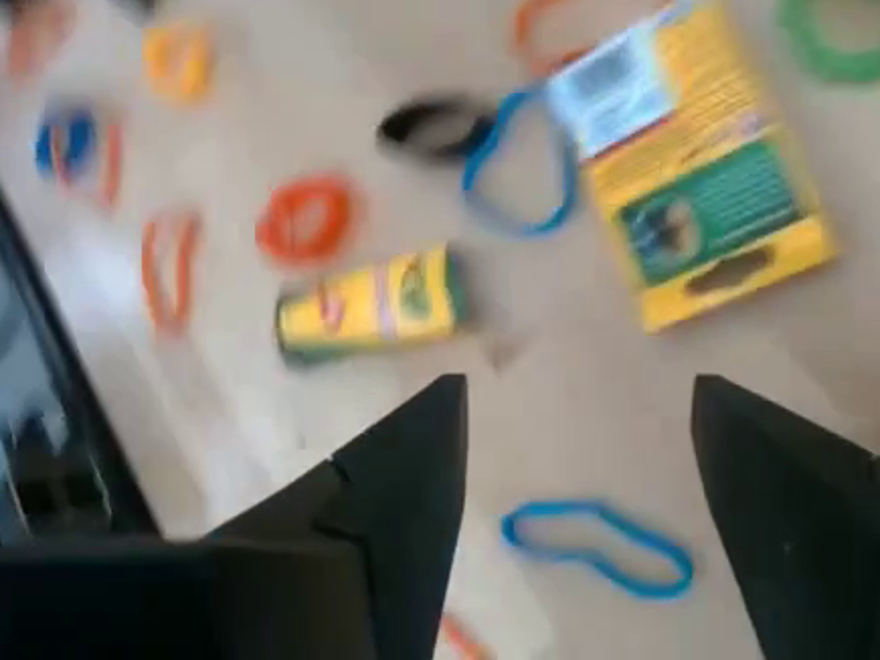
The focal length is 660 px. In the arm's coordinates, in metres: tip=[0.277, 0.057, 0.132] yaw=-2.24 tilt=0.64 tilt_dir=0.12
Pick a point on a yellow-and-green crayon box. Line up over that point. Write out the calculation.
Yellow-and-green crayon box: at (389, 304)
Where the gripper would land: (744, 370)
Offset right in the image ≈ -0.148 m
Offset up in the image ≈ 0.026 m
Image right, in the arm's axes = (cos(yaw), sin(yaw)) = (cos(-2.24), sin(-2.24)) = (-0.620, -0.784)
Image up, in the arm's axes = (-sin(yaw), cos(yaw)) = (0.784, -0.620)
Move = offset right × image right + offset up × image up = -0.148 × (-0.620, -0.784) + 0.026 × (0.784, -0.620) = (0.112, 0.100) m
Goal = tip + move = (0.277, 0.057) + (0.112, 0.100) = (0.389, 0.157) m
Length of the move = √(0.112² + 0.100²) = 0.150 m
Already lined up (within 0.02 m)? 0.150 ≥ 0.02, so no
